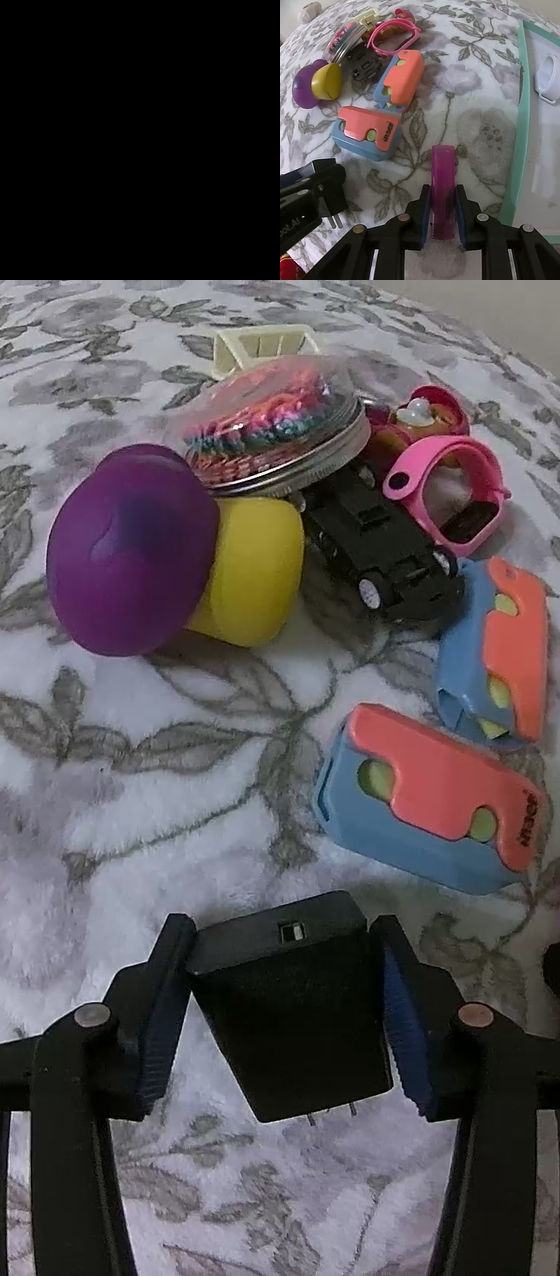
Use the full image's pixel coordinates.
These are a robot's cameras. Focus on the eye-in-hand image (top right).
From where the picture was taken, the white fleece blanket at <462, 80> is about 15 cm away.
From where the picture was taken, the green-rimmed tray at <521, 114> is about 12 cm away.
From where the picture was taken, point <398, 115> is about 15 cm away.
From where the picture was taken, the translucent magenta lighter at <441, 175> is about 12 cm away.
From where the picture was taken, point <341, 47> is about 14 cm away.
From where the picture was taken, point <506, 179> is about 12 cm away.
